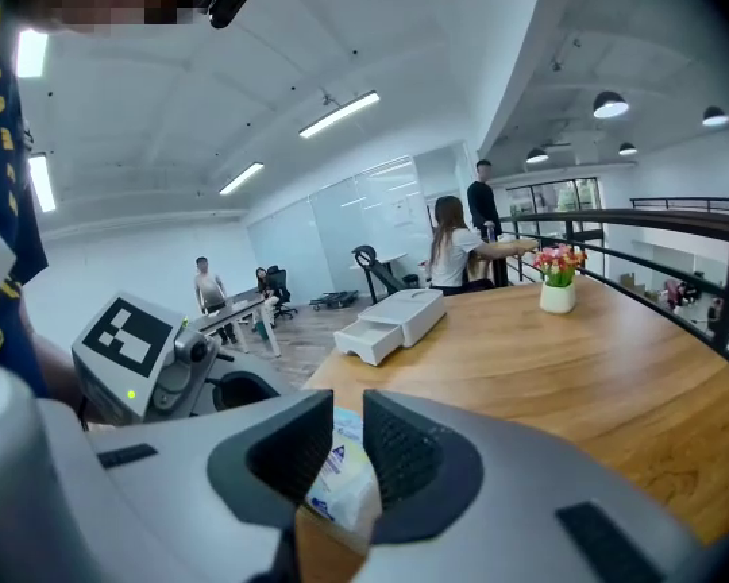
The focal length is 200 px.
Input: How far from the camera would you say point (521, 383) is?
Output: It's 32.3 cm away.
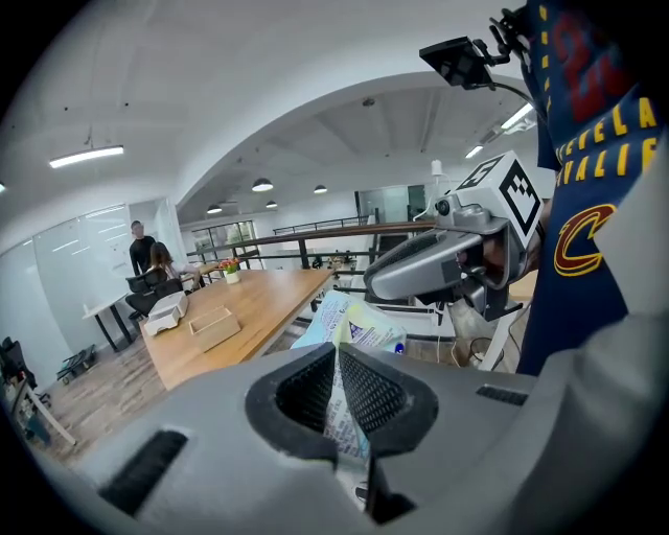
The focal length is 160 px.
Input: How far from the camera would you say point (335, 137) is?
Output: It's 390.8 cm away.
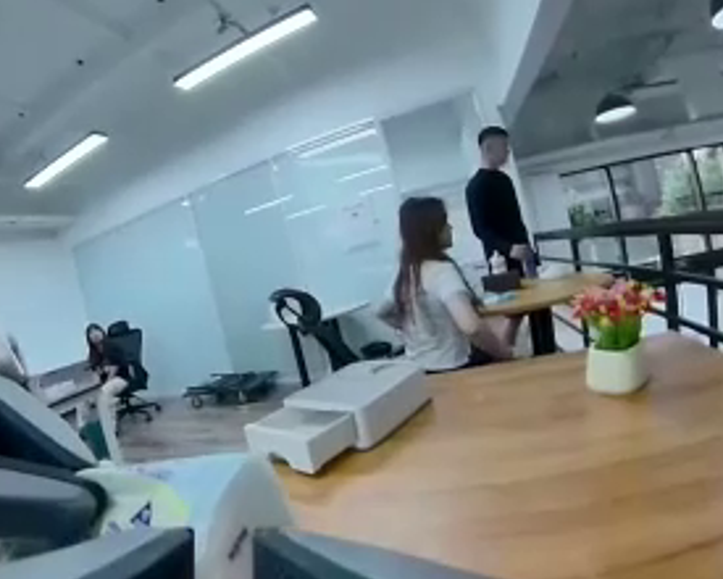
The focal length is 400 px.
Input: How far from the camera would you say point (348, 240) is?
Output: It's 379.6 cm away.
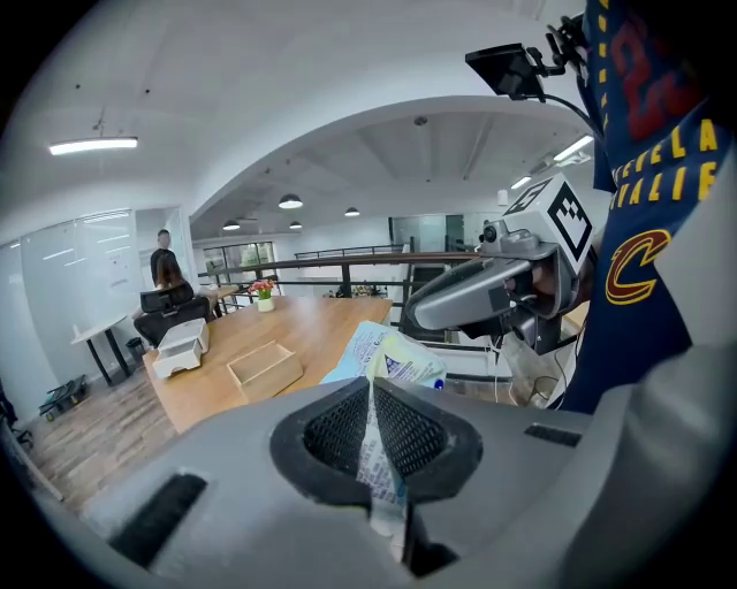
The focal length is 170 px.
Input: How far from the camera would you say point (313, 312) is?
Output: It's 88.6 cm away.
